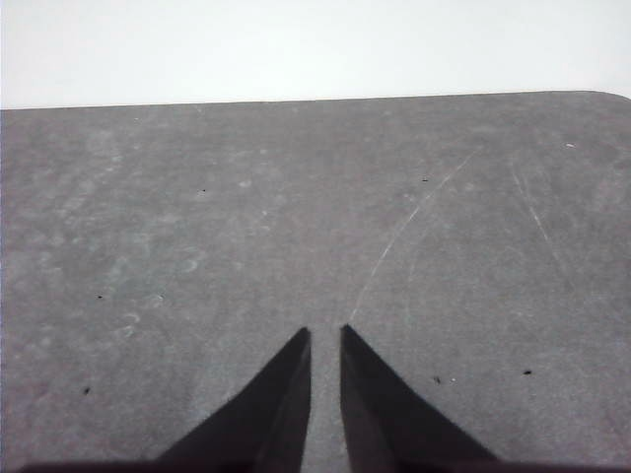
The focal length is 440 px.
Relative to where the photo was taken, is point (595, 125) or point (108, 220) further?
point (595, 125)

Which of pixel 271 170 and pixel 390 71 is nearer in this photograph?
pixel 271 170

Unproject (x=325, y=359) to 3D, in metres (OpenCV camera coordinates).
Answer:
(0.001, 0.075, 0.269)

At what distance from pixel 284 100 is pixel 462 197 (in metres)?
0.372

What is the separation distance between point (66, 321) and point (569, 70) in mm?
761

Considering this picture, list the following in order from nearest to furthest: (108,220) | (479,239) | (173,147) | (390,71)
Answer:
(479,239) < (108,220) < (173,147) < (390,71)

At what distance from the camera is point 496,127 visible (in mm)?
600

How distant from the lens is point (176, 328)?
0.290 m

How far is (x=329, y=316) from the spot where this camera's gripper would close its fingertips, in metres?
0.178

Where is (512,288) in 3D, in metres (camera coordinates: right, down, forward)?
(0.137, 0.039, 0.323)

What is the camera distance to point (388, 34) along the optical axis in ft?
2.154

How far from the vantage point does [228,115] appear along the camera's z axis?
0.648m

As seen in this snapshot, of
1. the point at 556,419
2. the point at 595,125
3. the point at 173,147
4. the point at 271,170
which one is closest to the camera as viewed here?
the point at 556,419

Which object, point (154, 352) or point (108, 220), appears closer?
point (154, 352)

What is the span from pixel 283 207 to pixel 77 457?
0.857 feet

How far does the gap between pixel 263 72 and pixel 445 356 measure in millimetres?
539

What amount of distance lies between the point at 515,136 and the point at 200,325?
1.532ft

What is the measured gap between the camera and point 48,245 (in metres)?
0.370

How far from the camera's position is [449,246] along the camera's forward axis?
0.367m

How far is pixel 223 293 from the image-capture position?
0.320 metres

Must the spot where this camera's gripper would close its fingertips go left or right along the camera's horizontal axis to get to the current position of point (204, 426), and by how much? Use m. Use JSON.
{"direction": "left", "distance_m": 0.021}

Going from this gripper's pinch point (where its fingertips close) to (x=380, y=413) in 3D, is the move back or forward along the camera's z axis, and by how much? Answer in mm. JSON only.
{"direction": "back", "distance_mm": 45}

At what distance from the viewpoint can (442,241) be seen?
14.73 inches

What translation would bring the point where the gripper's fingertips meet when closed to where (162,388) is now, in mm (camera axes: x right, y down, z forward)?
(-92, 57, 128)

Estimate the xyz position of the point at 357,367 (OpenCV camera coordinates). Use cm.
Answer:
(0.7, 2.9, 9.7)

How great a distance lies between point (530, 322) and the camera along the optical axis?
295 millimetres

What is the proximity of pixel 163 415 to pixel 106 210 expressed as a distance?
0.249m
